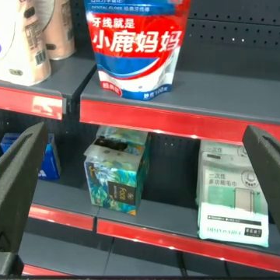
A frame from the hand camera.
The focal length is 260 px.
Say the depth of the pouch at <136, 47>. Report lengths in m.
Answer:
It's roughly 0.389 metres from the lens.
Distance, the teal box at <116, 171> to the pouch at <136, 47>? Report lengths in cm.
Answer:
My estimate is 30.0 centimetres.
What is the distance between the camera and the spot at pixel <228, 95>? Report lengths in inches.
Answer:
Depth: 18.1 inches.
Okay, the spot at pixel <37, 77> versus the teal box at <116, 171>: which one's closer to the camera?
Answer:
The spot at pixel <37, 77>, it seems.
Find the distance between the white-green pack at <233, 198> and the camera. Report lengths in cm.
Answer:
Looks like 67.8 centimetres.
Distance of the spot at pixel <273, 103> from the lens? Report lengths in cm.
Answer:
44.6 centimetres or so.
